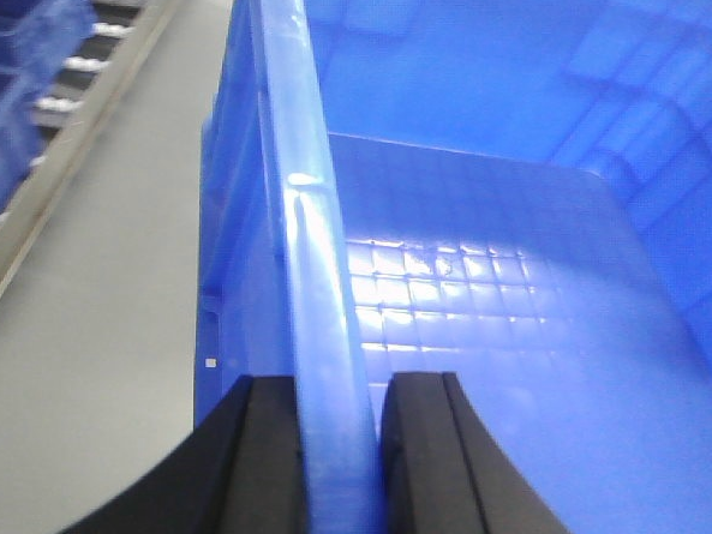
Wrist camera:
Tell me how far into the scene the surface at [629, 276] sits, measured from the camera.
15.9in

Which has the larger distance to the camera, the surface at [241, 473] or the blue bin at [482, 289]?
the blue bin at [482, 289]

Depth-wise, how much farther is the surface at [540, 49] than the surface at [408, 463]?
10.0in

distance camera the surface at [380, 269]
13.1in

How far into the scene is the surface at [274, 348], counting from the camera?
5.8in

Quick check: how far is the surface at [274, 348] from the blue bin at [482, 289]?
9.2in

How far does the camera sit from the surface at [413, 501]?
3.1in

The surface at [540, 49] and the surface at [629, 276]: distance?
6.5in

